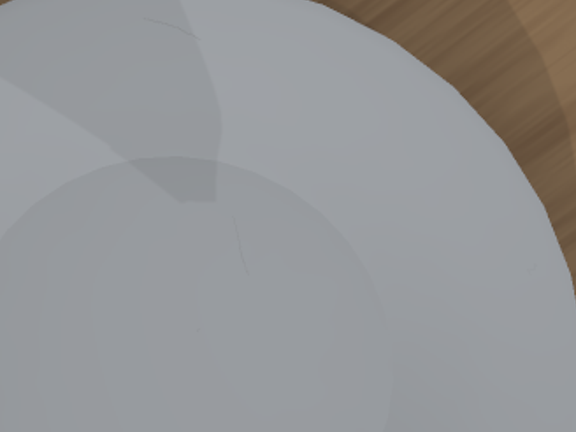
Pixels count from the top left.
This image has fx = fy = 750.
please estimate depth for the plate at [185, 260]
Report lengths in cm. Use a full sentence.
From the lens, the plate at [185, 260] is about 20.2 centimetres away.
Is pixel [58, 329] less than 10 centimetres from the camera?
no
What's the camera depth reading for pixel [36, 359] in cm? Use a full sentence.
The camera's distance to pixel [36, 359] comes out to 20.6 centimetres.
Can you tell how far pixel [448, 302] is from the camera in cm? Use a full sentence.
Seen from the camera, pixel [448, 302] lies at a depth of 19.9 centimetres.
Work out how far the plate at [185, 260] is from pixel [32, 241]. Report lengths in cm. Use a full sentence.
The plate at [185, 260] and pixel [32, 241] are 4.2 centimetres apart.
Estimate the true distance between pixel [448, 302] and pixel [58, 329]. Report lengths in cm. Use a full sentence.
Pixel [448, 302] and pixel [58, 329] are 10.6 centimetres apart.
